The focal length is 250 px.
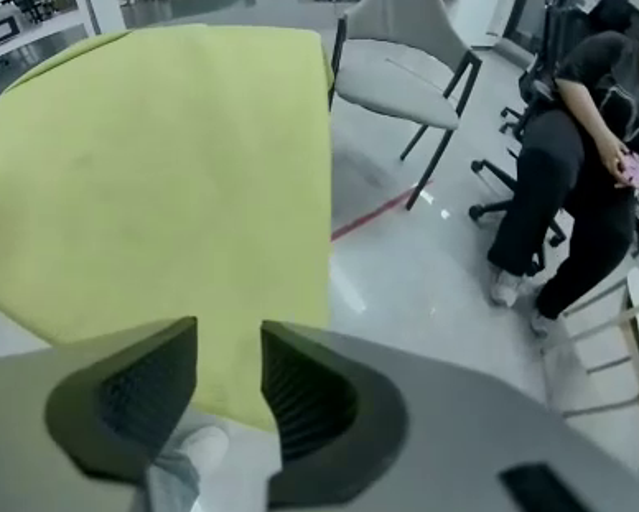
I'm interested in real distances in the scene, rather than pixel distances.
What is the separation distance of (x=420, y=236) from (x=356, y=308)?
44.2cm

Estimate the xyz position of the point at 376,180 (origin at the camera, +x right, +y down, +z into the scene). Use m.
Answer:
(0.277, -0.342, 1.174)

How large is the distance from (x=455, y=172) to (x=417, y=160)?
0.24 m

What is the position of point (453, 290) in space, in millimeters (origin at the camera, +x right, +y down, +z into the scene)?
(535, 146, 1026)

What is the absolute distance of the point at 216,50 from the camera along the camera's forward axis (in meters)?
0.30

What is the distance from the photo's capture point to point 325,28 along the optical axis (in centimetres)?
229.9

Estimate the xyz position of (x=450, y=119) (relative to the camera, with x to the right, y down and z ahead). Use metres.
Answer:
(0.453, -0.410, 0.747)

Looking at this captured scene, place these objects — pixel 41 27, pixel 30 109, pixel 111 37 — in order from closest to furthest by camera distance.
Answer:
pixel 30 109 < pixel 111 37 < pixel 41 27

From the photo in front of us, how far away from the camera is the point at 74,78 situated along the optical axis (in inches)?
8.38

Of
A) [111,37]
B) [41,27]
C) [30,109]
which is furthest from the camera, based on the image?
[41,27]

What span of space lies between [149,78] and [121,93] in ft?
0.17

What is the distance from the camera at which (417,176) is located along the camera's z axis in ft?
4.13

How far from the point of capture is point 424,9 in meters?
0.70

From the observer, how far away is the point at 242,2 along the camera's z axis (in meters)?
1.78

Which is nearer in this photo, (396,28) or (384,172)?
(396,28)

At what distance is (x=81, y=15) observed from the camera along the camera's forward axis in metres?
0.56

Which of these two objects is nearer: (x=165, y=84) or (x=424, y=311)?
(x=165, y=84)

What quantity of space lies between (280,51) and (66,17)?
6.367ft

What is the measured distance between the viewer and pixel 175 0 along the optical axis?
1.73 metres

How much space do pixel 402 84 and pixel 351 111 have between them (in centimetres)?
67.3

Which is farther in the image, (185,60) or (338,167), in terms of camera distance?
(338,167)

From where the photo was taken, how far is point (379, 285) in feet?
3.10

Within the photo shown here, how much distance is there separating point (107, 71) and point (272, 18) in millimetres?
2717
